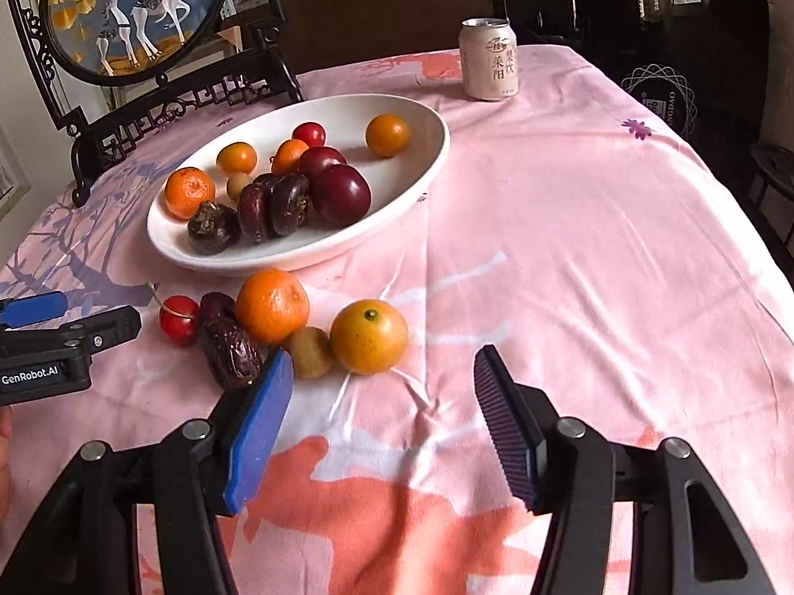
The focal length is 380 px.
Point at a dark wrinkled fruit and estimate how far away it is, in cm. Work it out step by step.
Position in the image: (289, 200)
Opposite edges: (288, 235), (290, 174)
Size in pixels = sqrt((290 - 288)**2 + (235 - 174)**2) = 61 px
True size ~ 4.0 cm
Distance = focal length * true size / size in pixels = 380 * 4.0 / 61 = 24.9 cm
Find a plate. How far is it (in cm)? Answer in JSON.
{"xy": [396, 180], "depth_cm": 28.8}
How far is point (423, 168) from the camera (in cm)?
26.9
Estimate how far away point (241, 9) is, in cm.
105.9
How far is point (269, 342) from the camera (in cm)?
18.8
